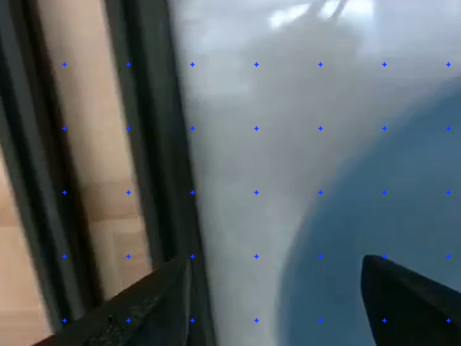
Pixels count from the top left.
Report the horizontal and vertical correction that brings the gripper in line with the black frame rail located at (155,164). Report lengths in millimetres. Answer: left 47 millimeters and up 13 millimeters
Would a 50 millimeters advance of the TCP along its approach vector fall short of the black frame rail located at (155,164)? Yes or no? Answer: yes
